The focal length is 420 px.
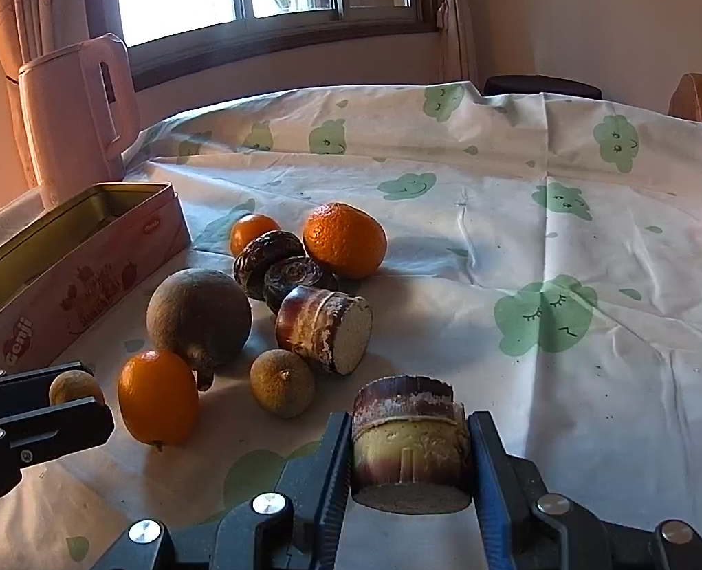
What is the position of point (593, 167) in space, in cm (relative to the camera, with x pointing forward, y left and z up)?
(31.9, -21.0, 10.8)

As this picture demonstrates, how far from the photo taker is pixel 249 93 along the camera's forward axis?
1.424 meters

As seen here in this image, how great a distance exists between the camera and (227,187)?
0.372 metres

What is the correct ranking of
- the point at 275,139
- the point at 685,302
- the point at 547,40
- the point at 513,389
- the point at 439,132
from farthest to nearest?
1. the point at 547,40
2. the point at 275,139
3. the point at 439,132
4. the point at 685,302
5. the point at 513,389

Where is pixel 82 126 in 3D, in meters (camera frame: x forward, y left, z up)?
(0.449, 0.360, 0.212)

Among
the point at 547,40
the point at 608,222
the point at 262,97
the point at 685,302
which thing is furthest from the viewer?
the point at 547,40

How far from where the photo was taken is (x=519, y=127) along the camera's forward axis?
348mm

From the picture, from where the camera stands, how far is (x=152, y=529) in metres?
0.068

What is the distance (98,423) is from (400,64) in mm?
2193

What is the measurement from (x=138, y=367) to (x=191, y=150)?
1.327 ft

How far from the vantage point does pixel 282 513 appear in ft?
0.241

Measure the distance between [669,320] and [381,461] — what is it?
0.175 meters

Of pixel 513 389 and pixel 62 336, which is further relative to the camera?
pixel 62 336

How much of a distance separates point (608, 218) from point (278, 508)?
292mm

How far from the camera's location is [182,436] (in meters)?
0.152

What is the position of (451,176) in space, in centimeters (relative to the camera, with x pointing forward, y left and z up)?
(34.9, -8.4, 9.5)

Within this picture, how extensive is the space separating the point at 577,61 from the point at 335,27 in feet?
4.522

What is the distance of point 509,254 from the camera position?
235 millimetres

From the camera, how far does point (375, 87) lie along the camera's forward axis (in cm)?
43.8

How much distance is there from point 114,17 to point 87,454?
136.3 centimetres

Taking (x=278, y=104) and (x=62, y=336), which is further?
(x=278, y=104)

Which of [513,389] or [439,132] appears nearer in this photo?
[513,389]

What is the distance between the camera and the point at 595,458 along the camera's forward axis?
123mm
